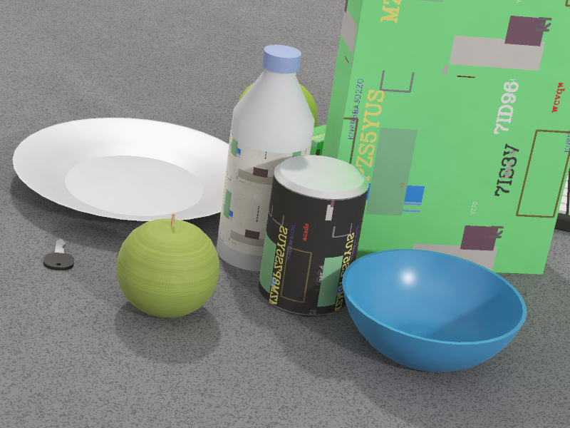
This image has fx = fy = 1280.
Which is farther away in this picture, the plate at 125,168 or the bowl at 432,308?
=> The plate.
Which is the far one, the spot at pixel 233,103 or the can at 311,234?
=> The spot at pixel 233,103.
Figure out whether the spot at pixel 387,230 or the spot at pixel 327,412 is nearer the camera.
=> The spot at pixel 327,412.
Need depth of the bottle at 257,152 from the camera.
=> Roughly 101.4 centimetres.
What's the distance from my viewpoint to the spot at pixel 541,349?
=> Roughly 100.7 centimetres.
